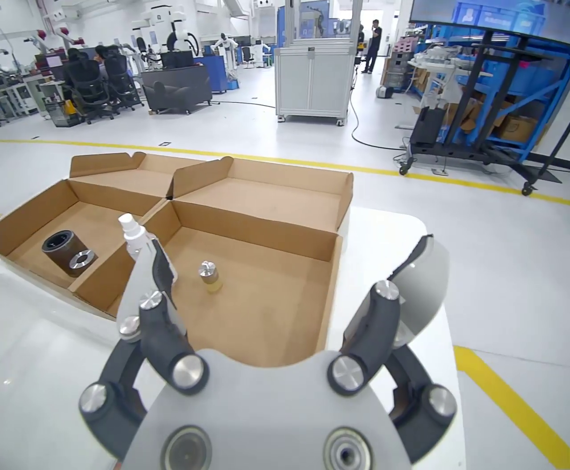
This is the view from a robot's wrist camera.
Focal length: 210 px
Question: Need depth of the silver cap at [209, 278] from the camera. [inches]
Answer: approx. 12.2 in

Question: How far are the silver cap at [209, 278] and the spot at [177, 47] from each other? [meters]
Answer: approx. 4.221 m

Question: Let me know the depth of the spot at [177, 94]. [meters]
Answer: approx. 3.229 m

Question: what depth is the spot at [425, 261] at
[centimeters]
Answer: approx. 8.3 cm

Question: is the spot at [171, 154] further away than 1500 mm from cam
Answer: yes

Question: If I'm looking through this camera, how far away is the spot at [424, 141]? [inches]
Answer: approx. 72.5 in

